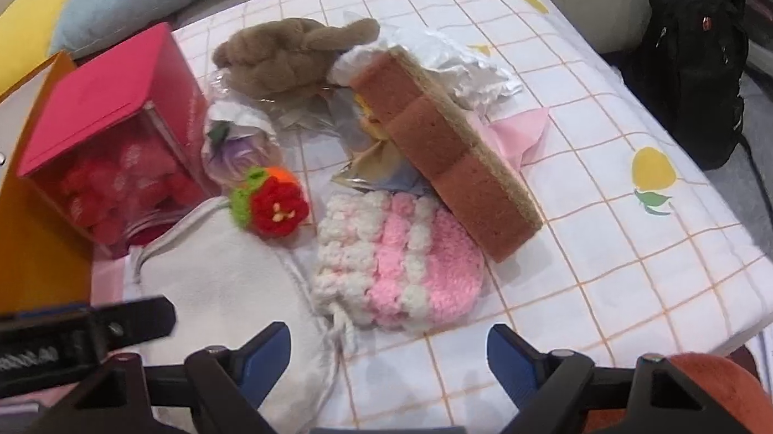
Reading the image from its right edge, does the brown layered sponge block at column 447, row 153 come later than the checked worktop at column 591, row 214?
yes
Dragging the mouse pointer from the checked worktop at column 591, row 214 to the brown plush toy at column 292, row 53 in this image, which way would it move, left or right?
left
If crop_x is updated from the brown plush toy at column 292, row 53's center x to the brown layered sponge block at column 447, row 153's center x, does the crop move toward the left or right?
right
